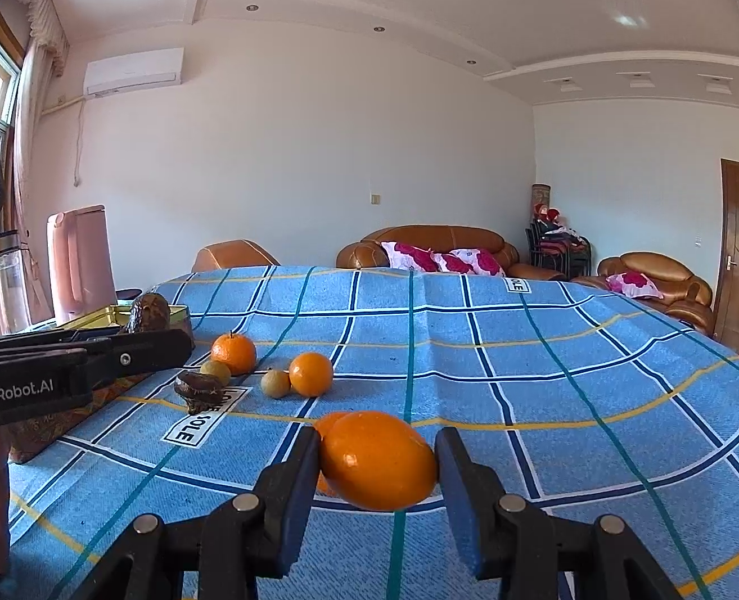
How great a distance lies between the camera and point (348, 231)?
2.97m

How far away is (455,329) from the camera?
40.6 centimetres

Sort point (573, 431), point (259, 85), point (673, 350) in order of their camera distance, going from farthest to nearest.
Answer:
point (259, 85)
point (673, 350)
point (573, 431)

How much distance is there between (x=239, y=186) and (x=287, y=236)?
1.875 ft

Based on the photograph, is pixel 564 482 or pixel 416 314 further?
pixel 416 314

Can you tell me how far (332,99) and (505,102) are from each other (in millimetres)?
2363

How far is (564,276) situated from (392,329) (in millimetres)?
3396

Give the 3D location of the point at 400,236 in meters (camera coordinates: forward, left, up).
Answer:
(2.965, -0.263, 0.555)

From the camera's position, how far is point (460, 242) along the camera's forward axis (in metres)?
3.21

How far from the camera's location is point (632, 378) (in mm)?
241

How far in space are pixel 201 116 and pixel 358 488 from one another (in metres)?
2.84

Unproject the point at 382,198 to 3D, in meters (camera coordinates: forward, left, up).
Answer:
(3.063, -0.112, 0.933)

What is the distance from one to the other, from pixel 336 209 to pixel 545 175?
9.676 feet

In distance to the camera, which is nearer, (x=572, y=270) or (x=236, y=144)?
(x=236, y=144)

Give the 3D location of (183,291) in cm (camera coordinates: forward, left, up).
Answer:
(52.7, 31.6, 2.3)

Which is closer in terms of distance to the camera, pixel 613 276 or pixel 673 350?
pixel 673 350

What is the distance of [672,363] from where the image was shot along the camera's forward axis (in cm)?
22.0

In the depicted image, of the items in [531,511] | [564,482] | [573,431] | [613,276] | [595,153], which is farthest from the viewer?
[595,153]

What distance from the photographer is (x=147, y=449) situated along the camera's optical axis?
19.0 cm

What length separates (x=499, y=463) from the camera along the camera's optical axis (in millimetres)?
182

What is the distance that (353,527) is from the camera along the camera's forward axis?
0.456 feet

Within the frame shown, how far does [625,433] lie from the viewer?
7.32 inches

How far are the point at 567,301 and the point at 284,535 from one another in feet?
1.54
